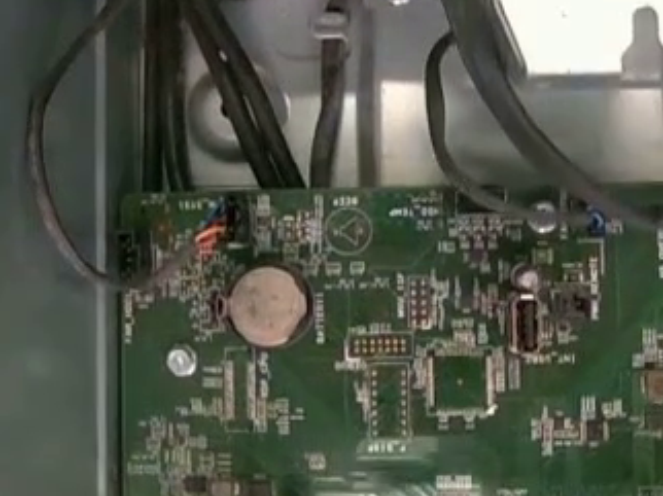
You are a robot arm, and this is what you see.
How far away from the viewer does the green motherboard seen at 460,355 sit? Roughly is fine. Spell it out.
Twenty-one centimetres

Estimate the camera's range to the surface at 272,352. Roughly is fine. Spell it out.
Twenty-two centimetres

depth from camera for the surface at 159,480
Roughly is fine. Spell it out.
Twenty-two centimetres

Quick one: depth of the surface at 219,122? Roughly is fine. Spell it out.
Twenty-three centimetres

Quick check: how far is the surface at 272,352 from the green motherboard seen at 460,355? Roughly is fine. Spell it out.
Five centimetres

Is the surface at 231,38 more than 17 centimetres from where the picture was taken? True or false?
True

